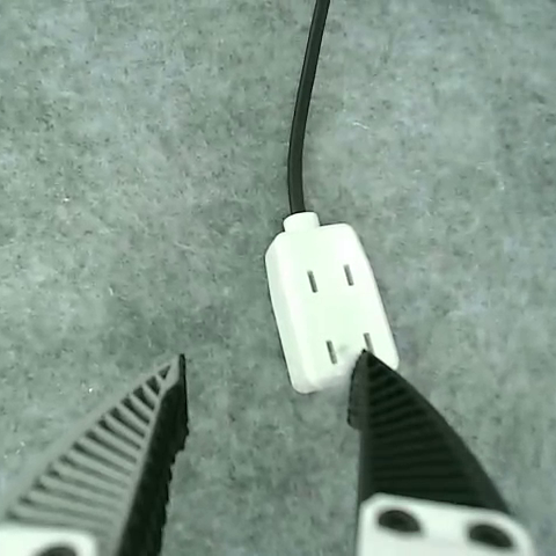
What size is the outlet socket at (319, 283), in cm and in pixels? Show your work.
True size ≈ 5.5 cm
Endpoints: (300, 214), (346, 375)
Size in pixels = √((346 - 300)² + (375 - 214)²) = 167 px
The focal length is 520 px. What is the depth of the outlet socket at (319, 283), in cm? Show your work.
Distance from the camera = focal length × true size / size in pixels = 520 × 5.5 / 167 = 17.1 cm
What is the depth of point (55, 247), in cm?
16.8
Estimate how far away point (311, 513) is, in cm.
16.5
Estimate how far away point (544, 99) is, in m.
0.211
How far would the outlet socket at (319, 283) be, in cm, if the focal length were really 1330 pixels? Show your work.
Distance from the camera = focal length × true size / size in pixels = 1330 × 5.5 / 167 = 43.8 cm
